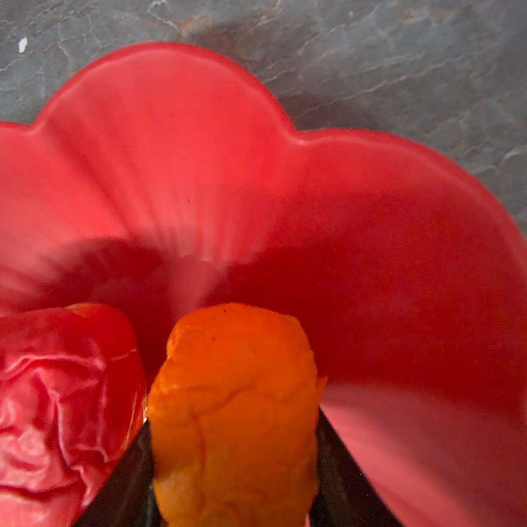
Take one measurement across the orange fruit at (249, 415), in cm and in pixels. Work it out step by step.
Physical size: about 4.2 cm
Edge pixels: (147, 415), (319, 415)
Apparent size = 319 - 147 = 172 px
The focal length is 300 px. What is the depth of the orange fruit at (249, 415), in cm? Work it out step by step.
Depth = focal length * physical size / apparent size = 300 * 4.2 / 172 = 7.3 cm
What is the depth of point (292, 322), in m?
0.083
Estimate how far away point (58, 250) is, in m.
0.136
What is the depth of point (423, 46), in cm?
12.0
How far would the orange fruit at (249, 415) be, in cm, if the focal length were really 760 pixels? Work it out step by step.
Depth = focal length * physical size / apparent size = 760 * 4.2 / 172 = 18.6 cm
